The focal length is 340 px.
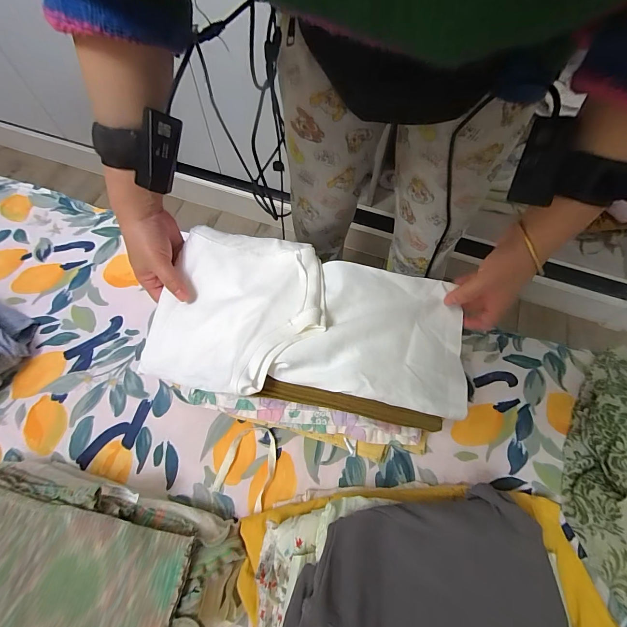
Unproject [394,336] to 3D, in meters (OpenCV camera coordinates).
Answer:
(0.089, 0.026, 0.369)

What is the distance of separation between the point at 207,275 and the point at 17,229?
0.361 meters

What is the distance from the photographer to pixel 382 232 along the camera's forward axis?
41.48 inches

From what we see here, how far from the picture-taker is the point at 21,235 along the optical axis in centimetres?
51.4

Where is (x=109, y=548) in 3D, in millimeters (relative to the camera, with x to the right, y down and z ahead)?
(-174, 201, 288)

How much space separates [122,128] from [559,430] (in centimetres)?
59.2

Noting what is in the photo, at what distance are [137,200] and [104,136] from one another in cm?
6.3

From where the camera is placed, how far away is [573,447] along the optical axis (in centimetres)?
40.5

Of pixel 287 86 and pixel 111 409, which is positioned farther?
pixel 287 86

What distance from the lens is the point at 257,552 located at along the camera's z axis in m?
0.329

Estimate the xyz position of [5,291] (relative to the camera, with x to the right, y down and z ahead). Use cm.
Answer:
(-43.4, -3.1, 47.5)

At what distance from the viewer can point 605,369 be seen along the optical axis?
1.480ft

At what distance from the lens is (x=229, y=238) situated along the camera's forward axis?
40.8 cm

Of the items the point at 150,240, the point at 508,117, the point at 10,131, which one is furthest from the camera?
the point at 10,131

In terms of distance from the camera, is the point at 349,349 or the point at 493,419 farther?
the point at 493,419

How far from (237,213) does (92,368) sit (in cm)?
88.5

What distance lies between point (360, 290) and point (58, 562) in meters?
0.373

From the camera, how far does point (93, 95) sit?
0.313m

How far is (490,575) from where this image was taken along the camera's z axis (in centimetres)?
28.0

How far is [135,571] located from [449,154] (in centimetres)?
56.1

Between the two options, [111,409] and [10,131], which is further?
[10,131]

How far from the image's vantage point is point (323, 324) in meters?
0.351

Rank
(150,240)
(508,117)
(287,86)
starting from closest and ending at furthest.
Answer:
(150,240) → (508,117) → (287,86)
